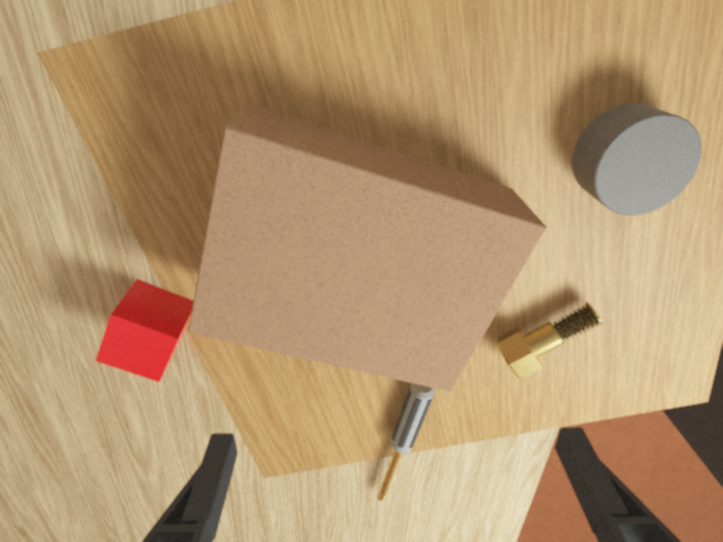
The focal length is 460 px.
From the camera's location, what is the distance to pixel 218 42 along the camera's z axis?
0.817ft

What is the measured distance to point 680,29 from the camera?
0.254 meters

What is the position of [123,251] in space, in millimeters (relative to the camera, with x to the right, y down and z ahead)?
(-162, -13, 312)

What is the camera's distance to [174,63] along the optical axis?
0.254 meters

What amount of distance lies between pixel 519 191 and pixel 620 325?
150 mm

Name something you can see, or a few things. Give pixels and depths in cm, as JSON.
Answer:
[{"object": "screwdriver", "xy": [407, 428], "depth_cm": 38.1}, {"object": "block", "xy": [145, 330], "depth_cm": 29.3}, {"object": "cylinder", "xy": [636, 158], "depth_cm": 25.7}, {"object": "bolt", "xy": [543, 340], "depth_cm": 33.4}, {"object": "box", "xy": [354, 251], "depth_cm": 24.9}]

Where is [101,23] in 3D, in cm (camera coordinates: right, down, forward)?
(-13.8, -13.1, 24.3)

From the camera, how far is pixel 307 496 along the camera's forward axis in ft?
1.499

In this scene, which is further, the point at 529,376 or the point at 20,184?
the point at 529,376

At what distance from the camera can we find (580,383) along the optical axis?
1.278ft

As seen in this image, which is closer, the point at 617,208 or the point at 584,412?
the point at 617,208

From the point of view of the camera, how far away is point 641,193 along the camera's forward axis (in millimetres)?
268

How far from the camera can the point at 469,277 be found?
0.260 m

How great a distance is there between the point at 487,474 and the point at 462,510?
0.201 feet

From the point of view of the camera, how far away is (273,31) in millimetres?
247

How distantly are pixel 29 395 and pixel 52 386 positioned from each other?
0.077 ft

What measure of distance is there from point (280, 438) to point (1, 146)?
0.985 ft

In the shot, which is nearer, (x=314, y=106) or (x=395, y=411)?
(x=314, y=106)
